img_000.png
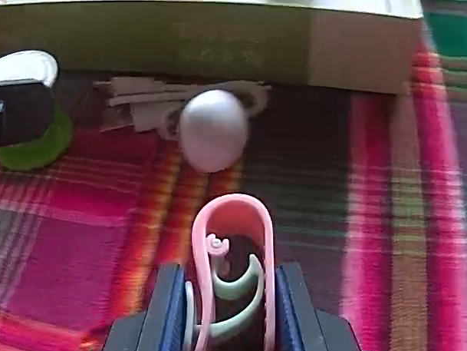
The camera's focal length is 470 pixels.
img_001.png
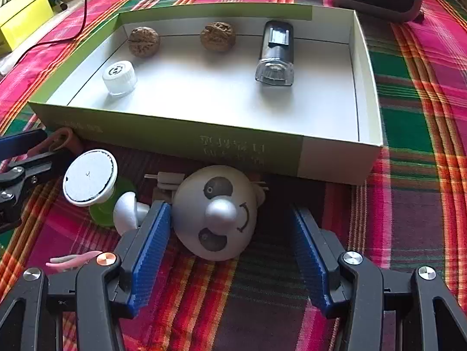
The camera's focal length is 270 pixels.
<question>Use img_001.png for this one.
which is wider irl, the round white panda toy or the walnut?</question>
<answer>round white panda toy</answer>
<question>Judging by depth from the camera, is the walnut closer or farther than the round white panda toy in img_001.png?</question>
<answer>farther</answer>
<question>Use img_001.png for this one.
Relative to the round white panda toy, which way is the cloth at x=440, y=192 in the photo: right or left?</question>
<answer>right</answer>
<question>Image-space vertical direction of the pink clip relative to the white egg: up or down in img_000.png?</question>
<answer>down</answer>
